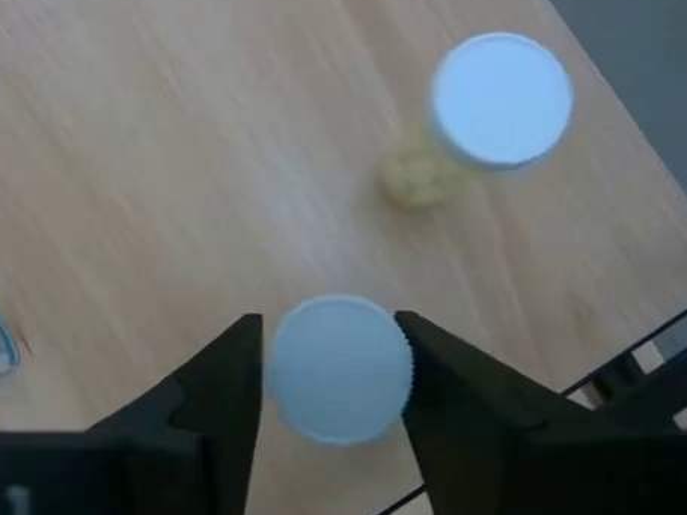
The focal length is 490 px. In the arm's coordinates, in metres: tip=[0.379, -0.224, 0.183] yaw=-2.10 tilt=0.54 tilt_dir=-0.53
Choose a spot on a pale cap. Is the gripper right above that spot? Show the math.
Pale cap: pixel (333, 371)
Spot straight below the gripper: (327, 334)
Gap right in the picture ≈ -0.002 m
Gap up in the picture ≈ -0.006 m
Picture right, in the arm's axes = (cos(yaw), sin(yaw)) = (cos(-2.10), sin(-2.10)) = (-0.505, -0.863)
Picture up, in the arm's axes = (-sin(yaw), cos(yaw)) = (0.863, -0.505)
Move = gap right * picture right + gap up * picture up = -0.002 * (-0.505, -0.863) + (-0.006) * (0.863, -0.505) = (-0.004, 0.005) m
New position = tip + move = (0.379, -0.224) + (-0.004, 0.005) = (0.375, -0.219) m
Distance to move = sqrt((-0.004)^2 + 0.005^2) = 0.006 m
Lined up (within 0.02 m)? 0.006 < 0.02, so yes
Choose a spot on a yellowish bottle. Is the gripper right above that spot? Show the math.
Yellowish bottle: pixel (500, 101)
Spot straight below the gripper: (327, 334)
Gap right in the picture ≈ 0.031 m
Gap up in the picture ≈ 0.042 m
Picture right, in the arm's axes = (cos(yaw), sin(yaw)) = (cos(-2.10), sin(-2.10)) = (-0.505, -0.863)
Picture up, in the arm's axes = (-sin(yaw), cos(yaw)) = (0.863, -0.505)
Move = gap right * picture right + gap up * picture up = 0.031 * (-0.505, -0.863) + 0.042 * (0.863, -0.505) = (0.021, -0.048) m
New position = tip + move = (0.379, -0.224) + (0.021, -0.048) = (0.400, -0.272) m
Distance to move = sqrt(0.021^2 + (-0.048)^2) = 0.052 m
Lined up (within 0.02 m)? 0.052 >= 0.02, so no
